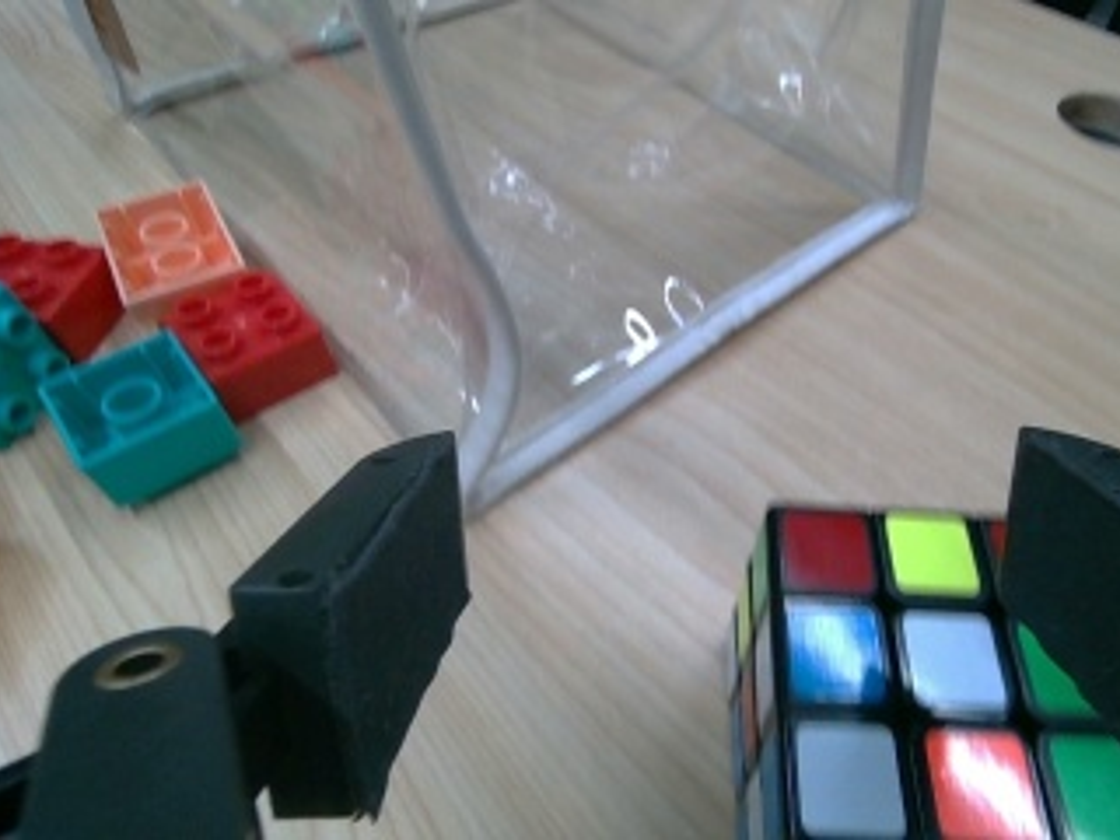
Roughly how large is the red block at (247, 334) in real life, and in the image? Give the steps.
Physical size ≈ 3.6 cm
Opposite edges: (216, 292), (291, 393)
Size in pixels = √((291 − 216)² + (393 − 292)²) = 126 px
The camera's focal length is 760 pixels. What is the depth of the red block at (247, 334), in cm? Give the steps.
Distance from the camera = focal length × physical size / size in pixels = 760 × 3.6 / 126 = 21.7 cm
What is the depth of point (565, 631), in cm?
17.7
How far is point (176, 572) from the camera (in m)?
0.181
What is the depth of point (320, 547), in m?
0.068
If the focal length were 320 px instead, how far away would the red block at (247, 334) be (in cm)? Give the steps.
Distance from the camera = focal length × physical size / size in pixels = 320 × 3.6 / 126 = 9.1 cm
